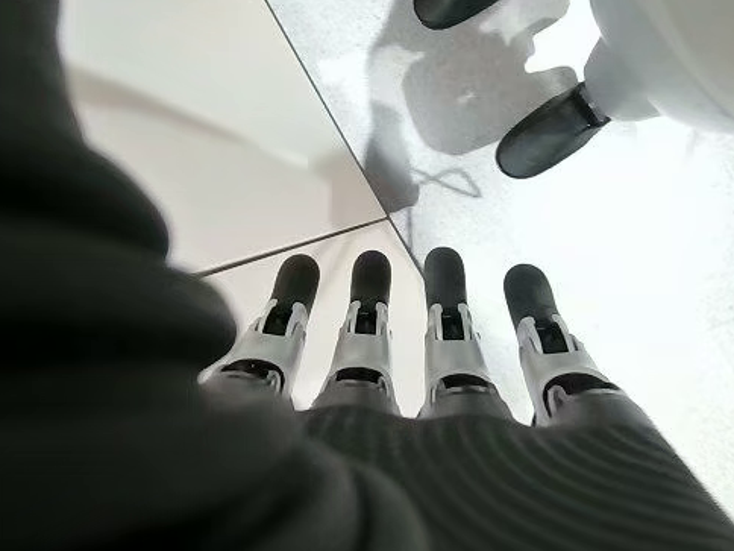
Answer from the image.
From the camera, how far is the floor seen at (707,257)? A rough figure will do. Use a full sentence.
Seen from the camera, the floor seen at (707,257) lies at a depth of 50 cm.
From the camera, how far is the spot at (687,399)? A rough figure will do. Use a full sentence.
Seen from the camera, the spot at (687,399) lies at a depth of 54 cm.
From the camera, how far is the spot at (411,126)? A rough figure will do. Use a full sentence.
Seen from the camera, the spot at (411,126) lies at a depth of 56 cm.
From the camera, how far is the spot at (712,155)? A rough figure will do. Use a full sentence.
Seen from the camera, the spot at (712,155) lies at a depth of 48 cm.
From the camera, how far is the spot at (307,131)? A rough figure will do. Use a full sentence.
Seen from the camera, the spot at (307,131) lies at a depth of 42 cm.
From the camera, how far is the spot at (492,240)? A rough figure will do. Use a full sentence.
Seen from the camera, the spot at (492,240) lies at a depth of 56 cm.
